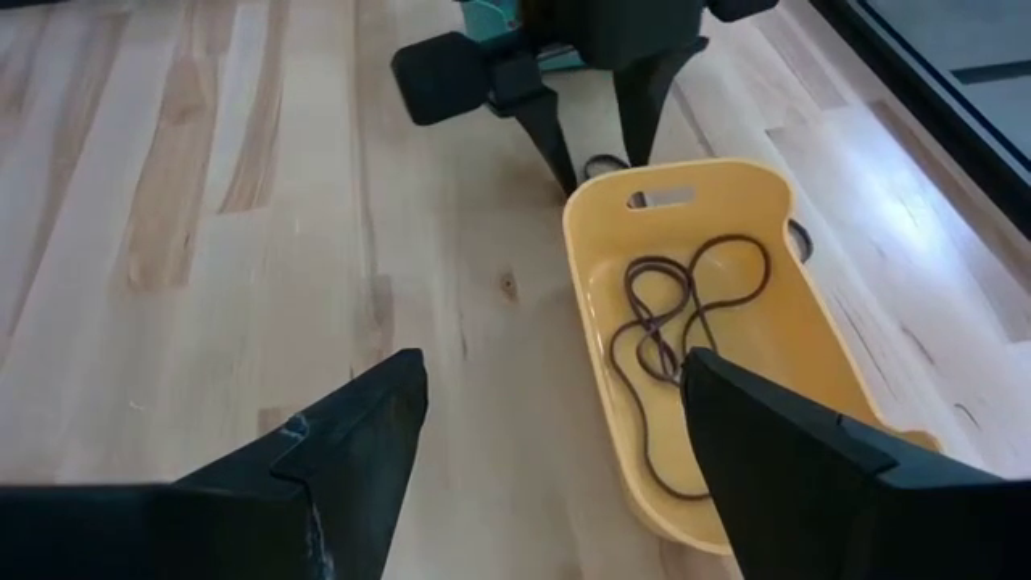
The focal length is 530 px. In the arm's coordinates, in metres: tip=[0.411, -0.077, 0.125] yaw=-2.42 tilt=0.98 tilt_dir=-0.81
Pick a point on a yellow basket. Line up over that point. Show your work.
Yellow basket: at (775, 332)
Spot straight below the gripper: (556, 513)
Offset right in the image ≈ 0.103 m
Offset up in the image ≈ 0.073 m
Image right, in the arm's axes = (cos(yaw), sin(yaw)) = (cos(-2.42), sin(-2.42)) = (-0.751, -0.661)
Image up, in the arm's axes = (-sin(yaw), cos(yaw)) = (0.661, -0.751)
Move = offset right · image right + offset up · image up = 0.103 · (-0.751, -0.661) + 0.073 · (0.661, -0.751) = (-0.029, -0.123) m
Goal = tip + move = (0.411, -0.077) + (-0.029, -0.123) = (0.382, -0.200) m
Distance to move = √((-0.029)² + (-0.123)²) = 0.126 m
Already lined up (within 0.02 m)? 0.126 ≥ 0.02, so no
